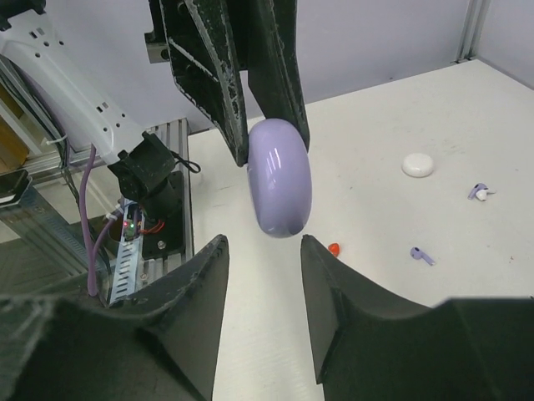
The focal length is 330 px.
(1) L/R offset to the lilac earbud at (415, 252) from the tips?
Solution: 19.5 centimeters right, more or less.
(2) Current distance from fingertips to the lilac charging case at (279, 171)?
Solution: Looks like 4.5 centimeters.
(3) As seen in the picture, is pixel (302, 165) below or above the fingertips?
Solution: Pixel (302, 165) appears above the fingertips in the picture.
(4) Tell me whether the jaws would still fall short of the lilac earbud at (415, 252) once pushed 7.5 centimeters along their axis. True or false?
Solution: True.
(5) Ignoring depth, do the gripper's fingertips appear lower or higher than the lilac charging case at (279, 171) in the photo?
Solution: The gripper's fingertips are lower in the photo.
